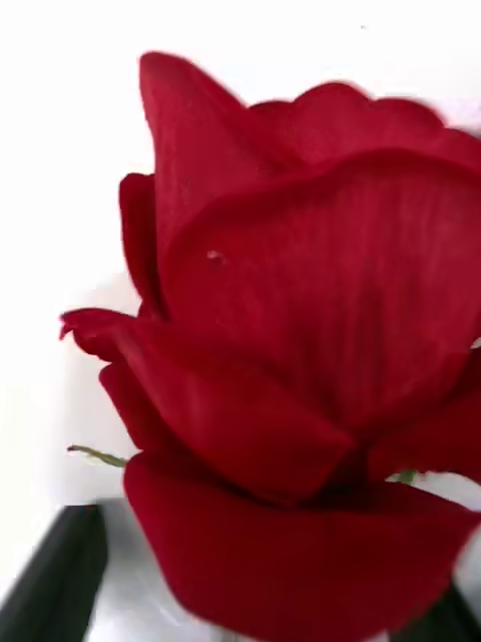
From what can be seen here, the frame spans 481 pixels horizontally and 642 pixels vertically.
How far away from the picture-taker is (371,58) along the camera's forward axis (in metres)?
0.11

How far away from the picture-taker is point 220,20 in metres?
0.11

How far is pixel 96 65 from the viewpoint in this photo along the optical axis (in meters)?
0.11

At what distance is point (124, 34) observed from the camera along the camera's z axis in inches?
4.22

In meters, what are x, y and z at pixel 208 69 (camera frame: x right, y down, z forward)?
(-0.008, -0.070, 0.108)

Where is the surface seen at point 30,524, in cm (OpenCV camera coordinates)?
(-5.7, 5.6, 10.7)

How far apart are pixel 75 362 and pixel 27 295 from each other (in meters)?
0.02

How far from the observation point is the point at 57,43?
0.350 ft

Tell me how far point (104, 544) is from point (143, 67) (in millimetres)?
132

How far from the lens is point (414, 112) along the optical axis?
4.43 inches

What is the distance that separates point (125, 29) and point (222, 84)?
3.0 cm

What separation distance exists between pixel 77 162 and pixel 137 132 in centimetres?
1.8

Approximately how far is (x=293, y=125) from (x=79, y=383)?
9.5 cm

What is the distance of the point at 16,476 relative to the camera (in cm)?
10.7

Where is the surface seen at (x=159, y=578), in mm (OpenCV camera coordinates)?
(-22, 71, 108)

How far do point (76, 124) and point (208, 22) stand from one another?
46 mm

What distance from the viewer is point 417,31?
10.9 cm

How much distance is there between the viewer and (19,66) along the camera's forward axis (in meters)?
0.11
